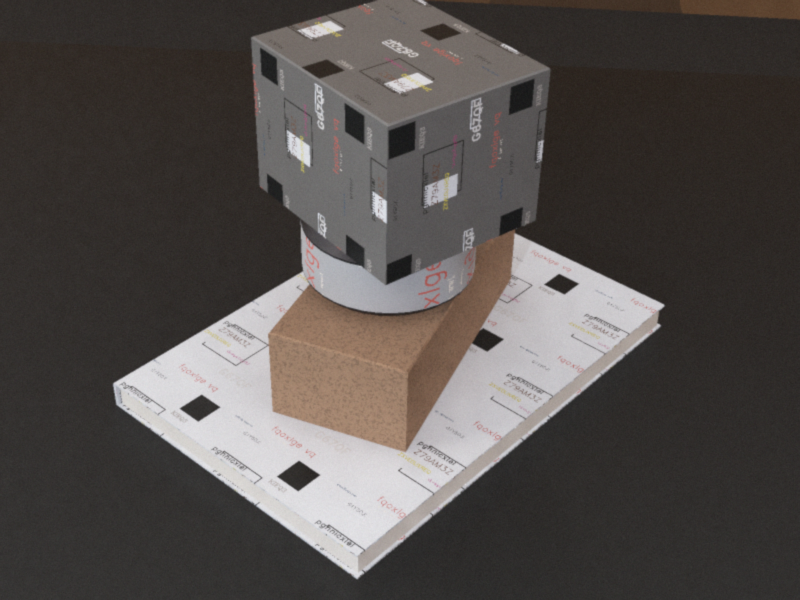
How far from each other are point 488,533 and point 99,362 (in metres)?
0.231

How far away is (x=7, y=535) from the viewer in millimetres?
553

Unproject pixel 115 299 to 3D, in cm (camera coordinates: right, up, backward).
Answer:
(-16.0, 0.0, -69.6)

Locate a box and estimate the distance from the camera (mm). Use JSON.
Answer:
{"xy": [399, 132], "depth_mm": 499}

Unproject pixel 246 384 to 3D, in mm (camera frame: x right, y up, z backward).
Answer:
(-77, -42, -616)

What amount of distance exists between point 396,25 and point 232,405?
7.81 inches

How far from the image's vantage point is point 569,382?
622 millimetres

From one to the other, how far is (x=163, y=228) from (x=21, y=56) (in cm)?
27.6

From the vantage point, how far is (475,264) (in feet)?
2.023

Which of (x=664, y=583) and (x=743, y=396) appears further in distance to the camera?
(x=743, y=396)

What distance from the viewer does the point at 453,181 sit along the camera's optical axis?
0.534m

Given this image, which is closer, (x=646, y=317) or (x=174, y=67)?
(x=646, y=317)

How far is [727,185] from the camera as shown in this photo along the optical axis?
0.807 metres

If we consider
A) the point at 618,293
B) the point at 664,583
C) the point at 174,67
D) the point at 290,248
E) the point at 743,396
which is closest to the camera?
the point at 664,583

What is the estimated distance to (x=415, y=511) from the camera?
0.555m

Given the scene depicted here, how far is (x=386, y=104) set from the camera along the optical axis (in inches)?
19.95

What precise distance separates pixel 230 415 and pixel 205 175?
25.4cm

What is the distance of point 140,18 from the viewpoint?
2.656m
